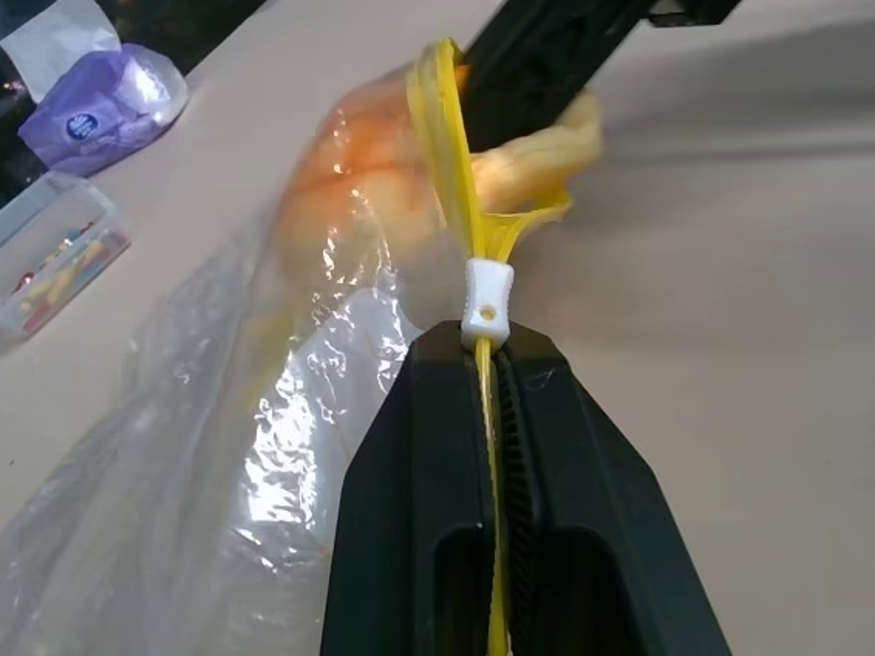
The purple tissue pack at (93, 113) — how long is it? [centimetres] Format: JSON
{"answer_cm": 13.5}

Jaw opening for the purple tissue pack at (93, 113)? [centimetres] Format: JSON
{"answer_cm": 8.5}

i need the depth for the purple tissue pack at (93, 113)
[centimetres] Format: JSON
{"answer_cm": 49.1}

